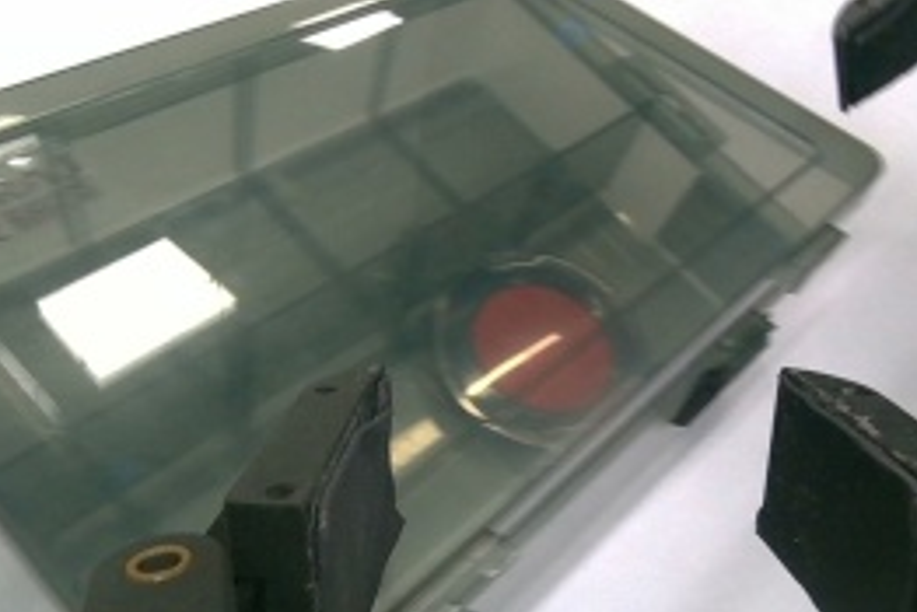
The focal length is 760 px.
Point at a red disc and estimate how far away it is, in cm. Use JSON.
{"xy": [544, 347], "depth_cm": 21.2}
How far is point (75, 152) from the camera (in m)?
0.172
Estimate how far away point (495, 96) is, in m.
0.263
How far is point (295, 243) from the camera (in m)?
0.212
